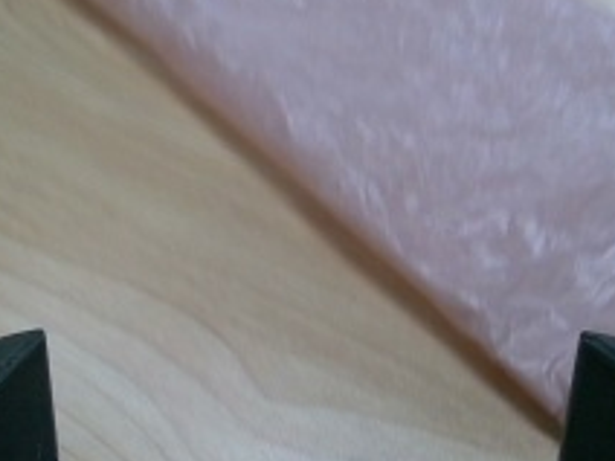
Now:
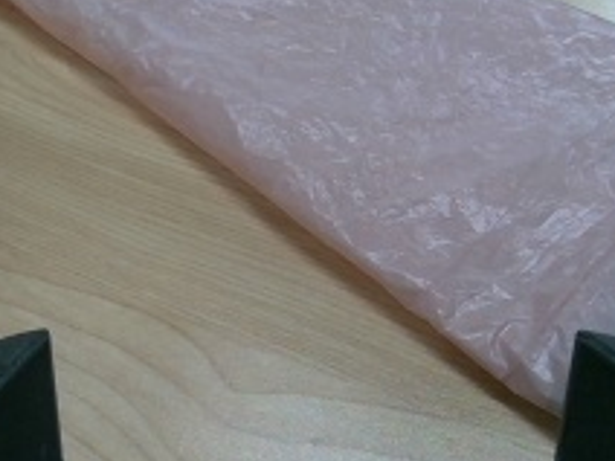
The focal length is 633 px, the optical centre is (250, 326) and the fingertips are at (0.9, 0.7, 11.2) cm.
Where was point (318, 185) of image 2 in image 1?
[370, 189]
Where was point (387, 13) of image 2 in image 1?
[448, 13]
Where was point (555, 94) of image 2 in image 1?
out of view
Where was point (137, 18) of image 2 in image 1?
out of view
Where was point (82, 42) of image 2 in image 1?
[123, 9]
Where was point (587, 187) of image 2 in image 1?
out of view
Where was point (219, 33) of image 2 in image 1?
[271, 15]
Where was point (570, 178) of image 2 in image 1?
out of view
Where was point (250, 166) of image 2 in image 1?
[299, 162]
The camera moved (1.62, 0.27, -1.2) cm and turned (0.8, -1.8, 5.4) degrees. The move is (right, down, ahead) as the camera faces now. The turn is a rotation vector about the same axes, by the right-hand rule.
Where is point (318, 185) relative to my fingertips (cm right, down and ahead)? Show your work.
In image 1: (370, 189)
Lens distortion: small
Without the rotation = (370, 189) rotated by (-0.8, 1.8, -5.4) degrees = (377, 186)
Disparity in x = 377 − 318 = 59 px
Pixels from centre = 377 − 250 = 127 px
Depth = (focal length × move right − pixels from centre × move ahead) ÷ disparity = (633 × 1.62 − 127 × (-1.2)) ÷ 59 = (1025.46 − (-152.4)) ÷ 59 = 1177.86 ÷ 59 = 20.0 cm
Right of the camera = (x − centre x) × depth ÷ focal length = (318 − 250) × 20.0 ÷ 633 = 2.1 cm
Down from the camera = (y − centre y) × depth ÷ focal length = (185 − 326) × 20.0 ÷ 633 = -4.5 cm
Offset = (right, down, depth) − fingertips = (2.1, -4.5, 20.0) − (0.9, 0.7, 11.2) = (1.2, -5.2, 8.8) cm
Between the fingers? no
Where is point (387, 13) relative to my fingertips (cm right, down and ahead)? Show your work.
In image 1: (448, 13)
Lens distortion: small
Without the rotation = (448, 13) rotated by (-0.8, 1.8, -5.4) degrees = (438, 3)
Disparity in x = 438 − 387 = 51 px
Pixels from centre = 438 − 250 = 188 px
Depth = (focal length × move right − pixels from centre × move ahead) ÷ disparity = (633 × 1.62 − 188 × (-1.2)) ÷ 51 = (1025.46 − (-225.6)) ÷ 51 = 1251.06 ÷ 51 = 24.5 cm
Right of the camera = (x − centre x) × depth ÷ focal length = (387 − 250) × 24.5 ÷ 633 = 5.3 cm
Down from the camera = (y − centre y) × depth ÷ focal length = (13 − 326) × 24.5 ÷ 633 = -12.1 cm
Offset = (right, down, depth) − fingertips = (5.3, -12.1, 24.5) − (0.9, 0.7, 11.2) = (4.4, -12.8, 13.3) cm
Between the fingers? no
